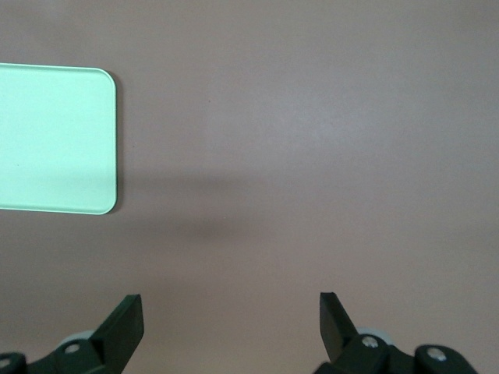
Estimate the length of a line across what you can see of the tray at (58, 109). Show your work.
True span ≈ 26.7 cm
Edges: (58, 66), (58, 211)
Apparent span = 211 - 66 = 145 px
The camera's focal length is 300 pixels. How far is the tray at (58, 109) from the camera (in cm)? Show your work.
Depth = focal length · true span / apparent span = 300 · 26.7 / 145 = 55.2 cm
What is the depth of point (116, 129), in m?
0.552
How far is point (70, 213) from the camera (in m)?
0.577
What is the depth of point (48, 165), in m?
0.561
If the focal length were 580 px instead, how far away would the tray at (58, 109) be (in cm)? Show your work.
Depth = focal length · true span / apparent span = 580 · 26.7 / 145 = 106.8 cm
